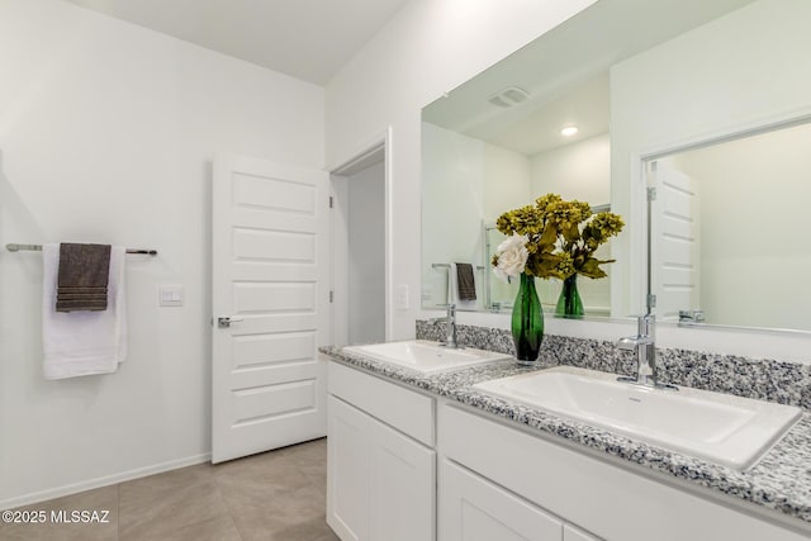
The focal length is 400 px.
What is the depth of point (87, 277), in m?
2.12
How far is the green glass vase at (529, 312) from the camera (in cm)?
133.1
